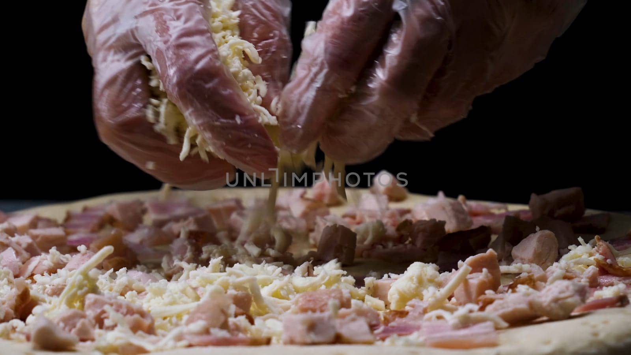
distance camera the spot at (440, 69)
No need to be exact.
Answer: 410 mm
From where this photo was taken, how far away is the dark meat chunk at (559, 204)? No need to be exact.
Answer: 471 mm
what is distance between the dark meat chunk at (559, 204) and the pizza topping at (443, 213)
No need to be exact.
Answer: 52 mm
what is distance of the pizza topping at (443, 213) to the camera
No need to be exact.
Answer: 486 mm
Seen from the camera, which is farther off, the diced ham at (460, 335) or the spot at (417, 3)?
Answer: the spot at (417, 3)
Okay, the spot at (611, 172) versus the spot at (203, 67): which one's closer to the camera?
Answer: the spot at (203, 67)
